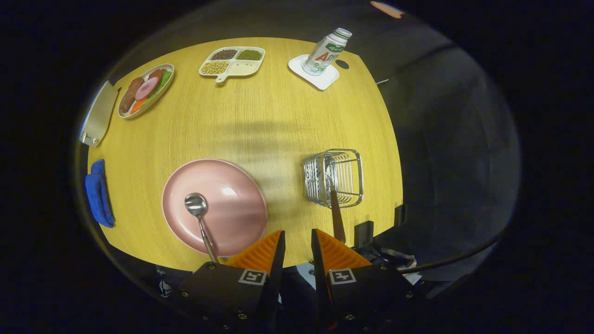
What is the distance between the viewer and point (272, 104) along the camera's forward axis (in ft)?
1.009

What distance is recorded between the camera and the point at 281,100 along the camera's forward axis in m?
0.316

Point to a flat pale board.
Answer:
[99,113]

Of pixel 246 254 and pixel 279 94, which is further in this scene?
pixel 279 94

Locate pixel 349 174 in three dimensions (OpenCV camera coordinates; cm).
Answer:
(11.4, 1.5, 34.4)

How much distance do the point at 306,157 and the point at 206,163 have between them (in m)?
0.206

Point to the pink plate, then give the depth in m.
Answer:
[232, 203], 0.254 m

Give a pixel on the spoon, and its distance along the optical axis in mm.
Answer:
(200, 218), 222 mm

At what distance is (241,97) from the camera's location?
284mm

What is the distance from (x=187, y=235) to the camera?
0.662 feet

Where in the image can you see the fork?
(336, 215)

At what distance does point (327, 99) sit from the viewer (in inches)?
14.12

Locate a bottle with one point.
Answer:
(326, 51)

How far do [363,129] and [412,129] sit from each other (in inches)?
17.87

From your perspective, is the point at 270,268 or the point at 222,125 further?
the point at 222,125

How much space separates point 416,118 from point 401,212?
0.538 m

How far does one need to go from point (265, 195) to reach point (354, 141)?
27.0 cm

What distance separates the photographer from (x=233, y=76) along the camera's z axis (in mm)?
277

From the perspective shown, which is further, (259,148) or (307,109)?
(307,109)

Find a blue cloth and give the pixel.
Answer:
(99, 193)

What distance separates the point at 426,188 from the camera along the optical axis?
0.592 meters

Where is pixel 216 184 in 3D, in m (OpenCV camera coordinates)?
(-0.160, 0.034, 0.246)

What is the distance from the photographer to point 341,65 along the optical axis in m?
0.400
